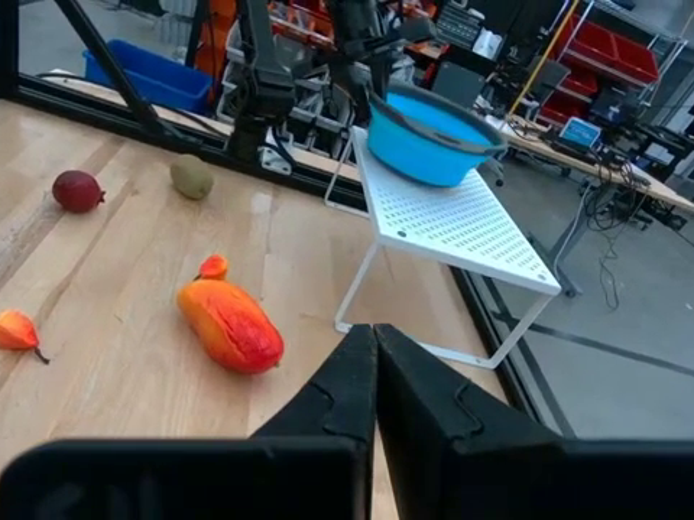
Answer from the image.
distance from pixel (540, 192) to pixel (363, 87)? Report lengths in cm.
415.2
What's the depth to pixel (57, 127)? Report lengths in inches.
25.4
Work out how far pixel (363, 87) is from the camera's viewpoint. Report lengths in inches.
23.2
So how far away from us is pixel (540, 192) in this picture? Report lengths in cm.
434.3
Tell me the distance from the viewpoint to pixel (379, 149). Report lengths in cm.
59.5
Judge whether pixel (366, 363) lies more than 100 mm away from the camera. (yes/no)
No
